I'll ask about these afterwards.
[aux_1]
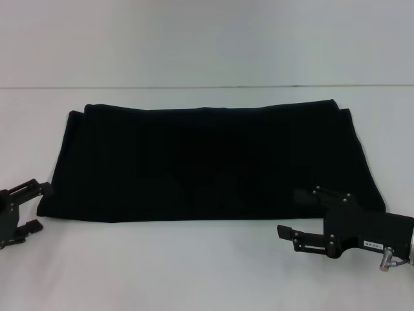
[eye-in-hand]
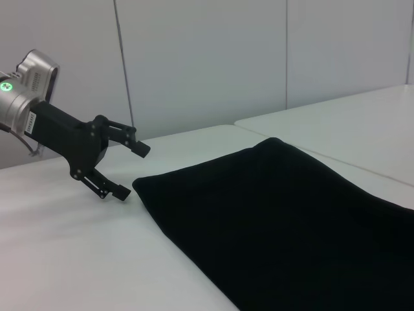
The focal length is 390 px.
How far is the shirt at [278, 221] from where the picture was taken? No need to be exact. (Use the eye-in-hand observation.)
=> approx. 43 cm
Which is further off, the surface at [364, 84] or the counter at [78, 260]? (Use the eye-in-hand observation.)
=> the surface at [364, 84]
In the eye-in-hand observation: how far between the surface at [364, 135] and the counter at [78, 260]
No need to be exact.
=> approx. 53 cm
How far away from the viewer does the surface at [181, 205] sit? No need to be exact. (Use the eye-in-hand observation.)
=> approx. 47 cm
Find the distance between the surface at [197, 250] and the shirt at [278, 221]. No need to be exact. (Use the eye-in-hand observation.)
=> approx. 10 cm
